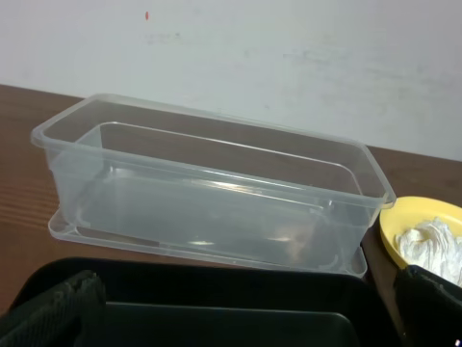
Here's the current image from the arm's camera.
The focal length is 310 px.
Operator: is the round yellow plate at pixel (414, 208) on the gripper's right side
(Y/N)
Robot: Y
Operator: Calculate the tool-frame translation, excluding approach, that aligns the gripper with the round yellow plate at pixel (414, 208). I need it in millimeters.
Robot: Move 230 mm to the right and 158 mm down.
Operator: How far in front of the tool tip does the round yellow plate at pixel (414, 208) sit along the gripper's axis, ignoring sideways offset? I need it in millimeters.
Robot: Estimated 293 mm.
